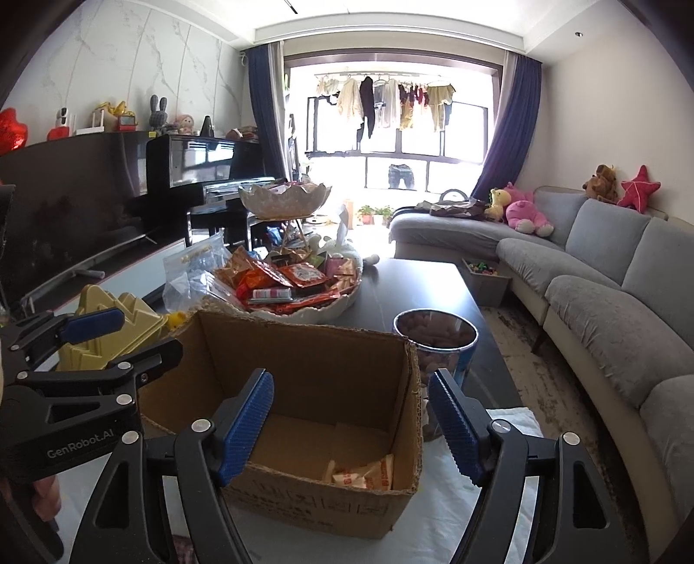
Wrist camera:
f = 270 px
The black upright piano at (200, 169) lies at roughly 160 centimeters from the camera.
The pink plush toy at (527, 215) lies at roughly 171 centimeters from the camera.
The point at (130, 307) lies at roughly 29 centimeters from the camera.
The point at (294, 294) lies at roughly 44 centimeters from the camera.
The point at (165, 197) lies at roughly 133 centimeters from the camera.
